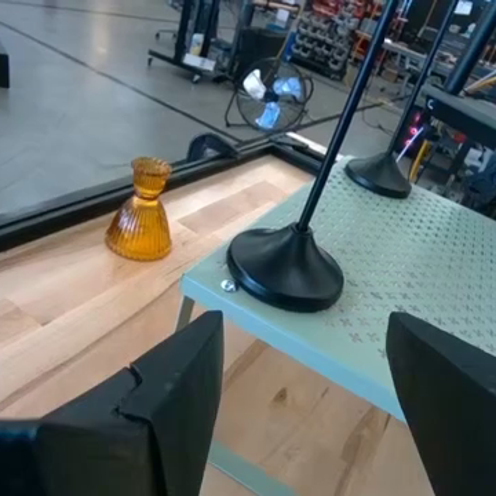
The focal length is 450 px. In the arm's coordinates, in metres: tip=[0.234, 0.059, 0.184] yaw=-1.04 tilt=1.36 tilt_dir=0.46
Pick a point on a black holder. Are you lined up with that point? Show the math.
Black holder: pixel (285, 270)
Where the gripper would land if lowered vertically: below the image
Error right in the image ≈ 0.020 m
Error up in the image ≈ 0.126 m
Image right, in the arm's axes = (cos(yaw), sin(yaw)) = (cos(-1.04), sin(-1.04)) = (0.506, -0.862)
Image up, in the arm's axes = (-sin(yaw), cos(yaw)) = (0.862, 0.506)
Move = error right · image right + error up · image up = 0.020 · (0.506, -0.862) + 0.126 · (0.862, 0.506) = (0.119, 0.047) m
New position = tip + move = (0.234, 0.059) + (0.119, 0.047) = (0.353, 0.106) m
Length of the move = √(0.119² + 0.047²) = 0.128 m
Lined up (within 0.02 m)? 0.128 ≥ 0.02, so no
